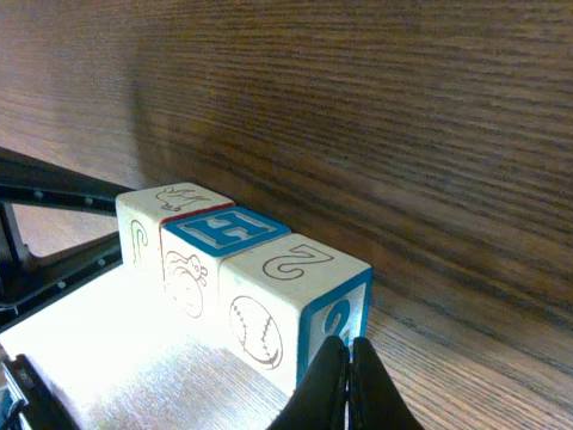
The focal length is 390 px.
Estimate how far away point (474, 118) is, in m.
0.084
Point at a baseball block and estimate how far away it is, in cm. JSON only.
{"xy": [294, 284], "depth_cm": 9.6}
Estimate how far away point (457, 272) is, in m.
0.094
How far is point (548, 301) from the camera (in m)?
0.083
